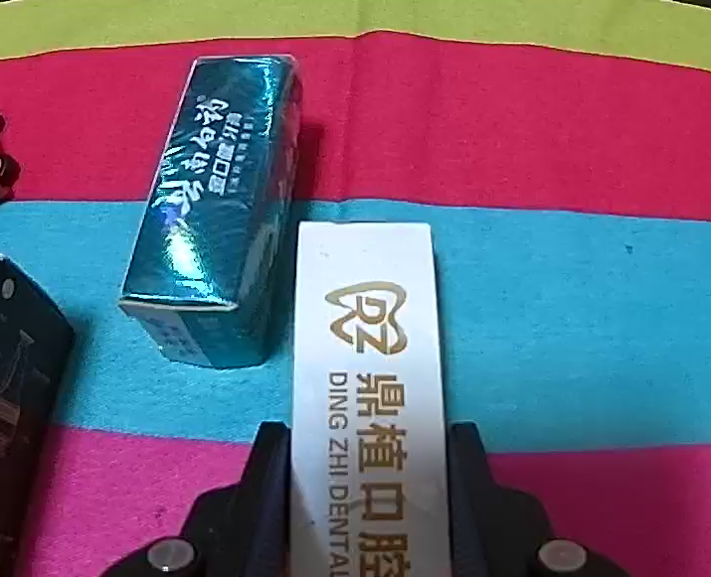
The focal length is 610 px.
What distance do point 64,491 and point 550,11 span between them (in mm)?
213

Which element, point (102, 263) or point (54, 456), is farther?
point (102, 263)

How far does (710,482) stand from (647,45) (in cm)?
15.0

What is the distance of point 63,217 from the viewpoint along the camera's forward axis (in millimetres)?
160

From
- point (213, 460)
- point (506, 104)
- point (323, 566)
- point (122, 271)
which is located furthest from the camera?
point (506, 104)

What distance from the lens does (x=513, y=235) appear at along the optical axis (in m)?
0.153

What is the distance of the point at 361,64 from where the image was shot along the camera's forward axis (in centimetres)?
18.3

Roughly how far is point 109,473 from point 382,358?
68mm

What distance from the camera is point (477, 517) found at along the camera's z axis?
3.52 inches

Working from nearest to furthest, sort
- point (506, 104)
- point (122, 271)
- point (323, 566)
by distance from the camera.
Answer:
point (323, 566), point (122, 271), point (506, 104)

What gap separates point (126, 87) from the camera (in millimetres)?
184

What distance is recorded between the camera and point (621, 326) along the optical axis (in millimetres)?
140

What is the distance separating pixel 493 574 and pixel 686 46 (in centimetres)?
19.8

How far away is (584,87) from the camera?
0.583ft

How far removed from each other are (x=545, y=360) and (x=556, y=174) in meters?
0.055

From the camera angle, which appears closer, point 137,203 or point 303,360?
point 303,360

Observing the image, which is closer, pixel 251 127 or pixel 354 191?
pixel 251 127

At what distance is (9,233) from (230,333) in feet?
0.290

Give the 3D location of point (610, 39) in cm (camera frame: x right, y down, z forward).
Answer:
(8.9, -8.8, 18.9)

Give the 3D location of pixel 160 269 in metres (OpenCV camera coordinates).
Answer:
(-0.038, -0.004, 0.115)

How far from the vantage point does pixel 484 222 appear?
0.155 metres

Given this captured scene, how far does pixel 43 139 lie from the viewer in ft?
0.575

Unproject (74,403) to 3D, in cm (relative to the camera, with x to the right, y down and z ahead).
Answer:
(-6.8, 2.8, 13.6)
